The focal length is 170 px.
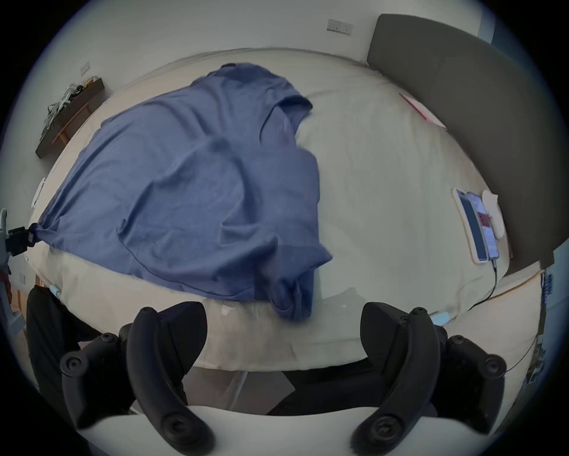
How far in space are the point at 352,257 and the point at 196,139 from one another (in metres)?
0.260

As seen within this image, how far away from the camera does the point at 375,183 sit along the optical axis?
19.9cm

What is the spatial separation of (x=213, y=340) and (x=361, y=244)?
177 millimetres

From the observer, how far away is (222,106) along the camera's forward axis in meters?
0.249

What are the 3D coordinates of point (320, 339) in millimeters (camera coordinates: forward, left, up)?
(131, -33, -103)

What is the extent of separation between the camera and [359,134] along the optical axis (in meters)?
0.241

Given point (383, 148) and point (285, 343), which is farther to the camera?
point (383, 148)

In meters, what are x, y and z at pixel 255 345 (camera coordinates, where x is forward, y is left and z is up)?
(0.125, 0.026, -0.105)

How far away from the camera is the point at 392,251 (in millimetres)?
170

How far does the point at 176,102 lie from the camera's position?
0.273 m

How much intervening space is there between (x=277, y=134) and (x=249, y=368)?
281 mm

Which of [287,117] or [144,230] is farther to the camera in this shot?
[287,117]

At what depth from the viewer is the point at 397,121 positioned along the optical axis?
295 mm

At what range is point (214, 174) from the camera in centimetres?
17.8

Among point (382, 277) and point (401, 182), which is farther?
point (401, 182)

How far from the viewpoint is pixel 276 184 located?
178mm

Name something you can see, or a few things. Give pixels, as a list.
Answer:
- phone [475,229]
- headboard [461,92]

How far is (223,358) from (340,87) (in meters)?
0.594
